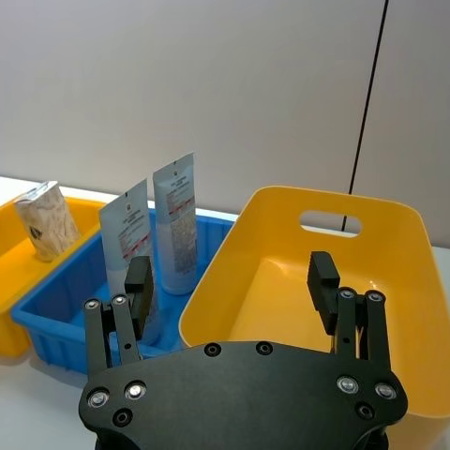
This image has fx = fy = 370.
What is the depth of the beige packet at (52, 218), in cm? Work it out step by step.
Actual size ~ 6.2 cm
Endpoints: (26, 231), (70, 211)
Size in pixels = sqrt((70 - 26)**2 + (231 - 211)**2) = 48 px
Distance from the camera = focal length * actual size / size in pixels = 370 * 6.2 / 48 = 47.8 cm
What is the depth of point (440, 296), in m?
0.318
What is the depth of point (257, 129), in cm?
59.9
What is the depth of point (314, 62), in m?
0.523
